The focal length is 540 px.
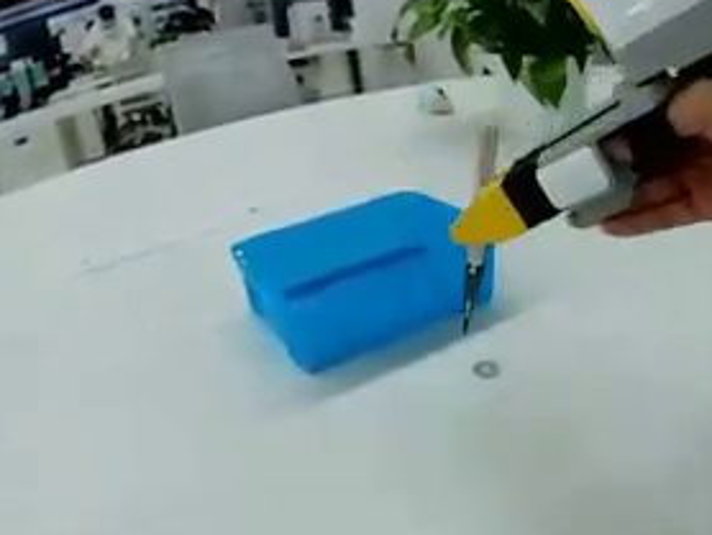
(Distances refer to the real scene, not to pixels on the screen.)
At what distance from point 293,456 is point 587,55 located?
642mm

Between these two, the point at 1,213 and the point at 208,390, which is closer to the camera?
the point at 208,390

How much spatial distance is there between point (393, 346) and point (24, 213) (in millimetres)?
722

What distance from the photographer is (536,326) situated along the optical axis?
0.357 metres

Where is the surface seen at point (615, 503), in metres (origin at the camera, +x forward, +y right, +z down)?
(0.221, 0.127, 0.111)

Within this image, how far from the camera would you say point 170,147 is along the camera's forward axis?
99.9 centimetres

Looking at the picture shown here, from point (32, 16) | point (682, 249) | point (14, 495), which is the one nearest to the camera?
point (14, 495)

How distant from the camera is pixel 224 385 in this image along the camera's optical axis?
1.103 feet

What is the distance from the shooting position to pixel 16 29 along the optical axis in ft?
13.554

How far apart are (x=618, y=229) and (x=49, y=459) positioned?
1.169ft

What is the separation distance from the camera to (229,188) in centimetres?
70.3

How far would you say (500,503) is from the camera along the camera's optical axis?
23.4 cm

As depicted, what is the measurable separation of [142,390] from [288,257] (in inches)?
5.93

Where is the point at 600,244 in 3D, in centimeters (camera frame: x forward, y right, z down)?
(45.1, 22.0, -2.2)

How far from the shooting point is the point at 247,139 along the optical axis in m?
0.943

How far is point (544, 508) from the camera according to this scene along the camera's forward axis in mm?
227

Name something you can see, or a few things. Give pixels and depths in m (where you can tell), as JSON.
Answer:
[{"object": "potted plant", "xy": [513, 19], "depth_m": 0.663}, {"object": "container", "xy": [367, 282]}]

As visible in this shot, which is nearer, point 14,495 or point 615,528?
point 615,528
